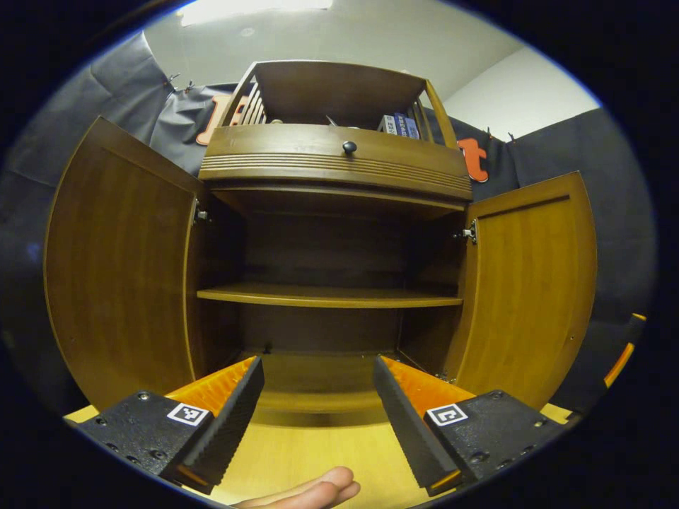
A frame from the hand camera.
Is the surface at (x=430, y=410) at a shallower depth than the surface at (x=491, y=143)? yes
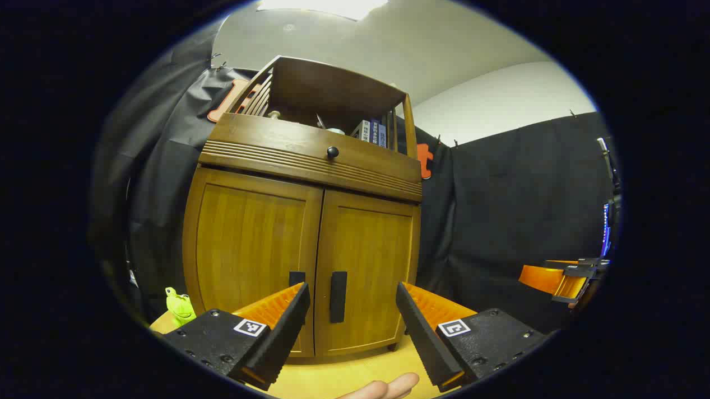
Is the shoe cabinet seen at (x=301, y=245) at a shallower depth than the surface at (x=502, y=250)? yes
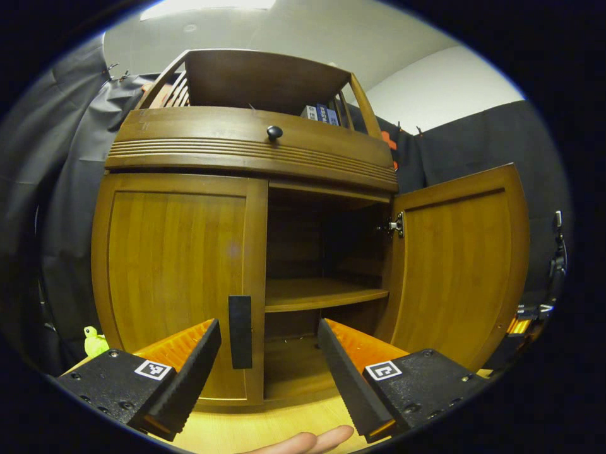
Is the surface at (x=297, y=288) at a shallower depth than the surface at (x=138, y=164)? no
